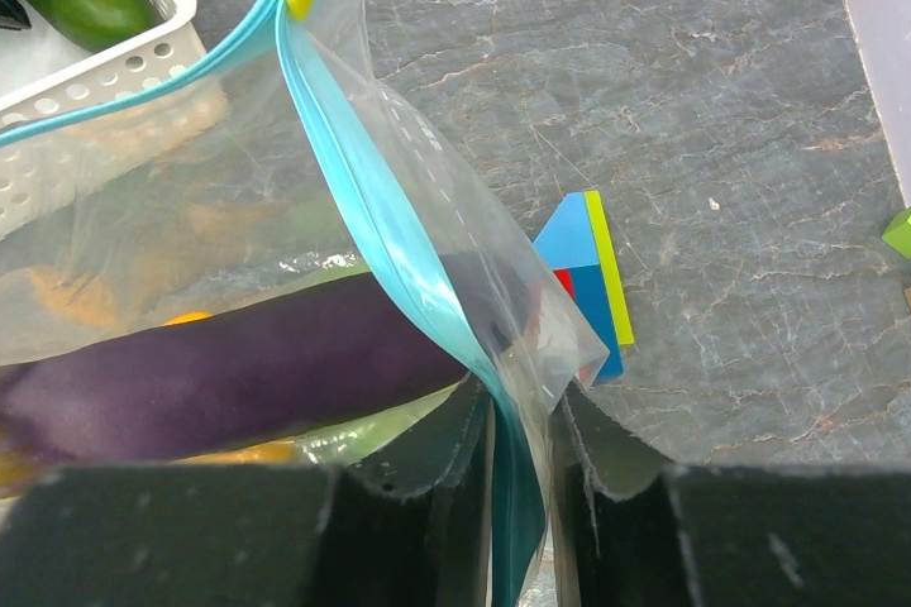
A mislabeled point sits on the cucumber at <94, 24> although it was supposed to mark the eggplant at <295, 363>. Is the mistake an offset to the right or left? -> Left.
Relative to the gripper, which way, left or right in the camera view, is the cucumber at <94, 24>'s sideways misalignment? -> Left.
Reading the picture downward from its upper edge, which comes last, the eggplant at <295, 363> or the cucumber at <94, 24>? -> The eggplant.
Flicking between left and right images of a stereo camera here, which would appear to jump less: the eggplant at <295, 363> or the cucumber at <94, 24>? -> The cucumber.
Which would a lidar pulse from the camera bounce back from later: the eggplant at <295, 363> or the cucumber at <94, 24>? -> The cucumber.
